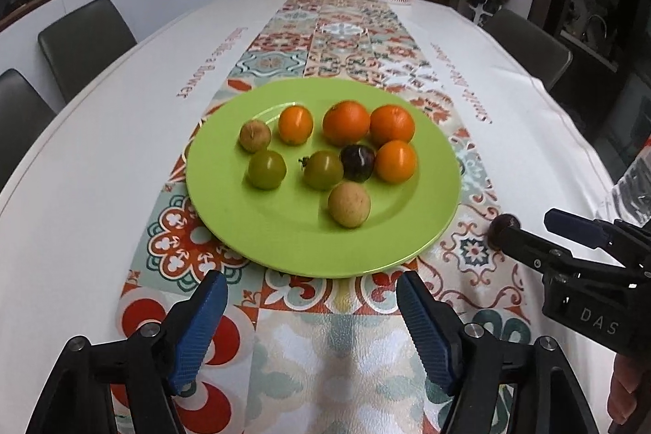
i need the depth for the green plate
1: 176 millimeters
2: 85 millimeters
1: 176 millimeters
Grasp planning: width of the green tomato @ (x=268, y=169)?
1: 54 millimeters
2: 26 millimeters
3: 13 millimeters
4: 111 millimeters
2: 26 millimeters
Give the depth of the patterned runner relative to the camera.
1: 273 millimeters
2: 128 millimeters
2: 128 millimeters
